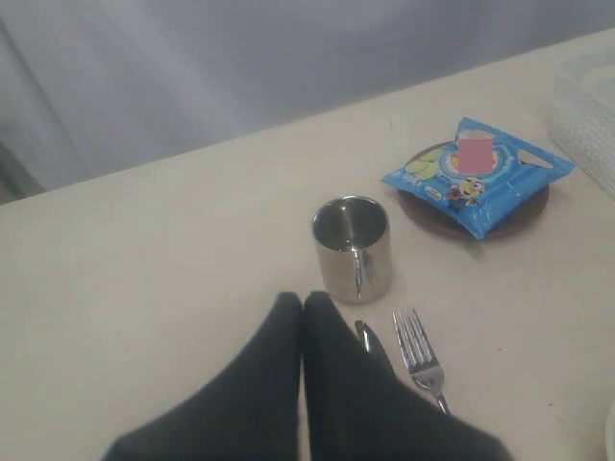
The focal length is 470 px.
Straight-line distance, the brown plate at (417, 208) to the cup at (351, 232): 3.7 in.
